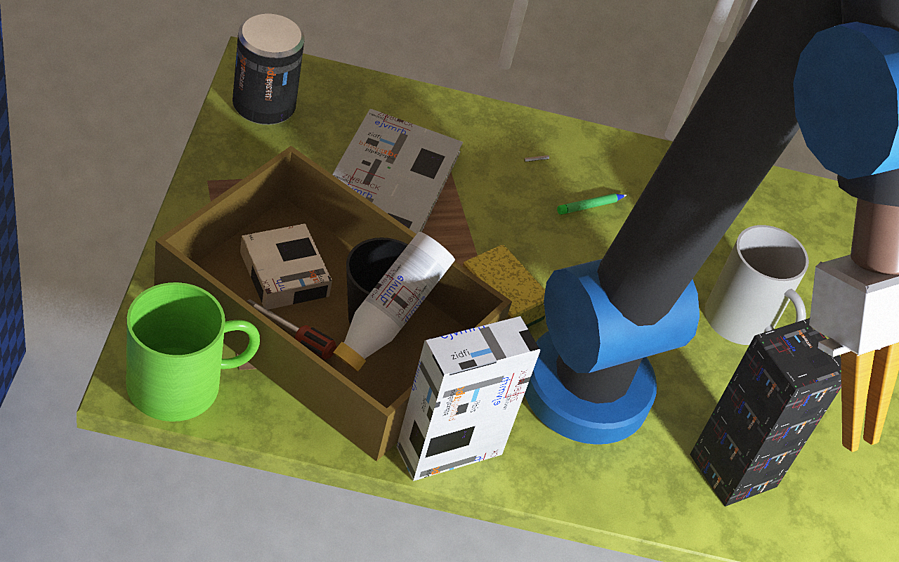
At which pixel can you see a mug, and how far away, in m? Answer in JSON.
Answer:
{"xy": [175, 333], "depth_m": 1.393}

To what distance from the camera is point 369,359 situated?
1444mm

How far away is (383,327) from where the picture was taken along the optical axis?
4.417 ft

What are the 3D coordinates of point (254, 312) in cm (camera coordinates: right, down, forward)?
(-18.8, 3.1, 136.4)

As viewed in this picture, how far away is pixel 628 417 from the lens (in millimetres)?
1414

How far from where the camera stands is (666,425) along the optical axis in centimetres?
146.1

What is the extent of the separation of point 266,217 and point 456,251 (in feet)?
0.69

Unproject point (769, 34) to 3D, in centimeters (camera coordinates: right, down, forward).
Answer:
(23.0, -17.7, 101.8)

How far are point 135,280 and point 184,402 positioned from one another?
183 millimetres

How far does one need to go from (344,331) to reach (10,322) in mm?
899

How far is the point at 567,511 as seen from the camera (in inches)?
53.99

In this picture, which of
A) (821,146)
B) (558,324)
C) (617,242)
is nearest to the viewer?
(821,146)

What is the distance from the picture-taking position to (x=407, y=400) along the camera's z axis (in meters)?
1.33

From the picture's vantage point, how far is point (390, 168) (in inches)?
63.33

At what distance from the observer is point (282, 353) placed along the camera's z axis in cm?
136.7

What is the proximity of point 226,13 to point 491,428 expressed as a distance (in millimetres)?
1798

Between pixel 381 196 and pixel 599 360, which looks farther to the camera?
pixel 381 196

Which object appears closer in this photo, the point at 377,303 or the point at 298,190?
the point at 377,303
